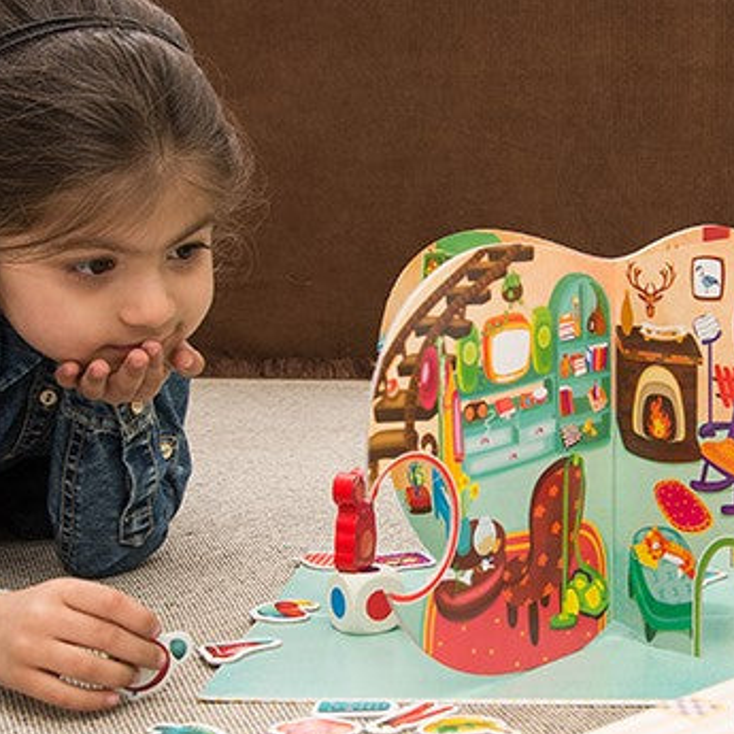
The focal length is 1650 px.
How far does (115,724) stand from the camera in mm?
953

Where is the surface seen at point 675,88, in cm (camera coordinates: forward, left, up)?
(194, -36, 33)

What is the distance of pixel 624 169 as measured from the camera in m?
1.97

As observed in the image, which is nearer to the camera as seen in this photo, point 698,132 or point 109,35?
point 109,35

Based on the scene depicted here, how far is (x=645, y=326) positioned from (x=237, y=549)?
17.3 inches

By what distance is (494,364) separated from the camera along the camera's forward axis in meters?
1.00

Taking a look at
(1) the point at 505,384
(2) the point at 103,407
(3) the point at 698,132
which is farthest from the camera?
(3) the point at 698,132

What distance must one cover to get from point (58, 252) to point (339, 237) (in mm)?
1051

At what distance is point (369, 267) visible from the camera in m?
2.10

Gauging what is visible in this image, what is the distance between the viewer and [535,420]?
1016mm

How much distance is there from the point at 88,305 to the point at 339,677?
29cm

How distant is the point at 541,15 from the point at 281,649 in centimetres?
112

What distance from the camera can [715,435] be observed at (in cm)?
101

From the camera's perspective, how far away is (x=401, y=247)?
2.08 m

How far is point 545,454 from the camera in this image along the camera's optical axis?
1022 millimetres

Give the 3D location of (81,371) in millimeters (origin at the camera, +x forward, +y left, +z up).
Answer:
(1153, 195, -3)

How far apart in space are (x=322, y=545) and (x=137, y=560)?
0.15 m

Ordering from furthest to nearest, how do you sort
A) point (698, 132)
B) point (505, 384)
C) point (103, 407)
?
point (698, 132) → point (103, 407) → point (505, 384)

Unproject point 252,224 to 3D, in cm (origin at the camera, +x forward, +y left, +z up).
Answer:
(215, 15, 18)

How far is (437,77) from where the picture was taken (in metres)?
2.03

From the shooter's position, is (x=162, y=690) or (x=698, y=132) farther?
(x=698, y=132)

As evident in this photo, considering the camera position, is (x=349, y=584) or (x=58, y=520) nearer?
(x=349, y=584)

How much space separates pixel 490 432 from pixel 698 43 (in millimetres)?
1077
